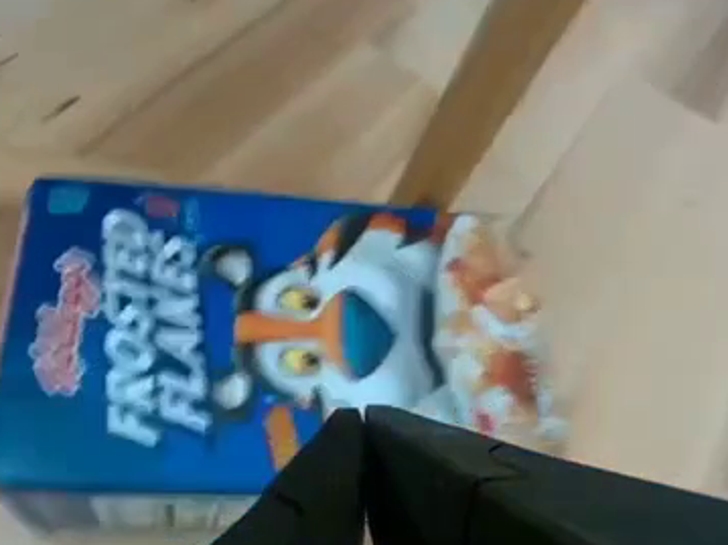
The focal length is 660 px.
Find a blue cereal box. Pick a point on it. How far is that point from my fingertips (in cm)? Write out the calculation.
Where the fingertips would meet: at (360, 439), depth ≈ 11.0 cm
Blue cereal box: at (224, 315), depth ≈ 14.1 cm
Forward = object depth - fingertip depth = 14.1 - 11.0 = 3.1 cm
Right of the fingertips ≈ -2.6 cm
Down from the fingertips ≈ -2.1 cm
Total distance = √(forward² + right² + down²) = √(3.1² + (-2.6)² + (-2.1)²) = 4.6 cm
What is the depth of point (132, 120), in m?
0.220
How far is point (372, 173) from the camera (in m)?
0.231
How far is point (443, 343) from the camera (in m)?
0.147
